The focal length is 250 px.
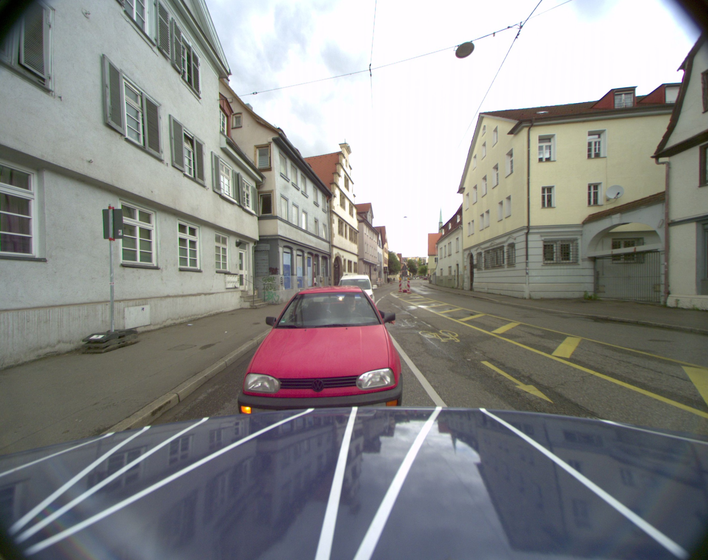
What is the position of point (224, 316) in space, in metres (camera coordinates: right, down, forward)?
(-5.37, 1.40, 10.24)

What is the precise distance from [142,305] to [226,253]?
16.1 ft

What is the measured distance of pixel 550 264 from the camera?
15657 millimetres

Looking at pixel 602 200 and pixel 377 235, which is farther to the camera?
pixel 377 235

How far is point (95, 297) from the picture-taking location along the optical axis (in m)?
5.53

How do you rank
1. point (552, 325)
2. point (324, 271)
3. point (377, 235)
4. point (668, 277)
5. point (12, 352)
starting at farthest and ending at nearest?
1. point (377, 235)
2. point (324, 271)
3. point (668, 277)
4. point (552, 325)
5. point (12, 352)

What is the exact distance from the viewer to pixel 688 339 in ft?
21.4

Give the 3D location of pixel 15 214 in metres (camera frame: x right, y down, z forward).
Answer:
(-6.19, -1.24, 4.52)

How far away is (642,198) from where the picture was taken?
14.4 meters

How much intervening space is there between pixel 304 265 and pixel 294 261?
181 cm

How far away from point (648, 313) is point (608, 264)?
22.0ft

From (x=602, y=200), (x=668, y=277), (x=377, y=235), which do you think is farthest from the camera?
(x=377, y=235)

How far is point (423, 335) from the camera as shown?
23.2 ft

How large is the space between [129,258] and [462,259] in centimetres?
2792

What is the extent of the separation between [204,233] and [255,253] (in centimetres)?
499

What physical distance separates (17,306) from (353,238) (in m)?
29.0

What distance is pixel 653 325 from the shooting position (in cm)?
792

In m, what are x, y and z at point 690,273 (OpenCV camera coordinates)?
(13.24, -0.35, 9.81)

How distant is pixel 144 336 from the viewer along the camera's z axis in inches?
260

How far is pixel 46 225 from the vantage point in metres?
4.66

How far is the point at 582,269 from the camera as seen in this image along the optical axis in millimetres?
15129

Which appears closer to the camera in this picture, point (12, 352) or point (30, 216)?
point (12, 352)

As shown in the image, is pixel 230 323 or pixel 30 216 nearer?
pixel 30 216
